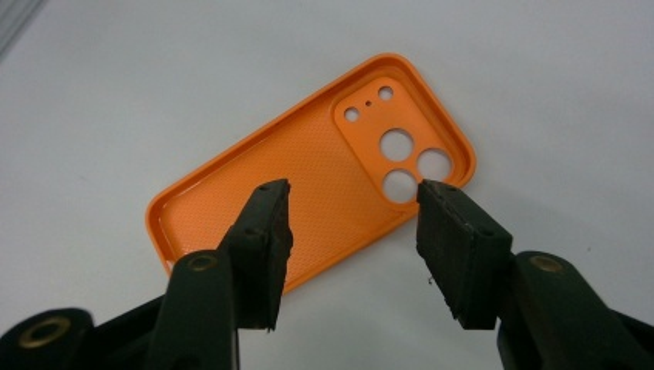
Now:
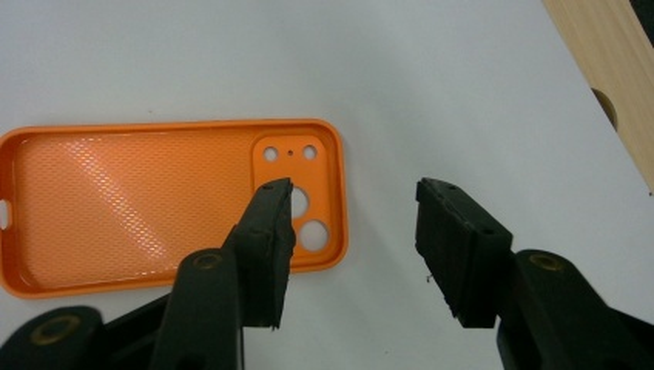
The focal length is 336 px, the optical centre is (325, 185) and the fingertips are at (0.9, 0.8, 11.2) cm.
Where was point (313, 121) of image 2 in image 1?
[373, 59]
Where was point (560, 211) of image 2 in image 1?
out of view
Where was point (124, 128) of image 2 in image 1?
[228, 153]
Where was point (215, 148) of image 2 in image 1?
[303, 135]
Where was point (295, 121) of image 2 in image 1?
[356, 69]
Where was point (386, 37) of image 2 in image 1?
out of view
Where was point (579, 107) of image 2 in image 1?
out of view
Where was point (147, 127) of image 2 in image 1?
[244, 142]
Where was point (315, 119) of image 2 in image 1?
[373, 57]
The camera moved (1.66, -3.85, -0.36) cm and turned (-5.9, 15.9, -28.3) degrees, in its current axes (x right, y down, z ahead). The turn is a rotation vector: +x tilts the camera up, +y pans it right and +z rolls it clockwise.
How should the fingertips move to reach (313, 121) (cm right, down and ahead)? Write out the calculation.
Same point in image 1: (373, 59)
Lens distortion: small
Without the rotation = (373, 59) rotated by (5.9, -15.9, 28.3) degrees = (347, 39)
Disparity in y = 39 - 121 = -82 px
Pixels from centre = 39 - 185 = -146 px
Depth = (focal length * move down - pixels from centre * move ahead) / disparity = (336 * (-3.85) - (-146) * (-0.36)) / (-82) = (-1293.6 - 52.56) / (-82) = -1346.16 / (-82) = 16.4 cm
Right of the camera = (x - centre x) * depth / focal length = (313 - 325) * 16.4 / 336 = -0.6 cm
Down from the camera = (y - centre y) * depth / focal length = (121 - 185) * 16.4 / 336 = -3.1 cm
From the fingertips = (right, down, depth) - fingertips = (-0.6, -3.1, 16.4) - (0.9, 0.8, 11.2) = (-1.5, -3.9, 5.2) cm
Is that point where the fingertips would close? no
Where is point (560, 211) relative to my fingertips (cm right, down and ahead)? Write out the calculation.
Same point in image 1: out of view, so can't triangulate
Depth: about 20.8 cm
Right of the camera: about 14.7 cm
Down from the camera: about 1.7 cm
From the fingertips = (right, down, depth) - fingertips = (14.7, 1.7, 20.8) - (0.9, 0.8, 11.2) = (13.8, 0.9, 9.6) cm
Is that point where the fingertips would close? no
